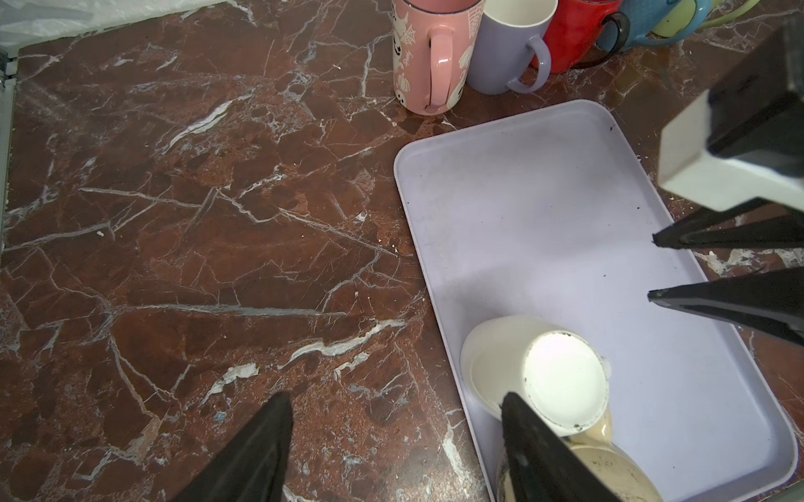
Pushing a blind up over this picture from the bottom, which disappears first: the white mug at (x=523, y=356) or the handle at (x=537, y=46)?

the white mug

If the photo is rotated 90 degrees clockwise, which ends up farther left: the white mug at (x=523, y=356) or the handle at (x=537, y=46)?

the white mug

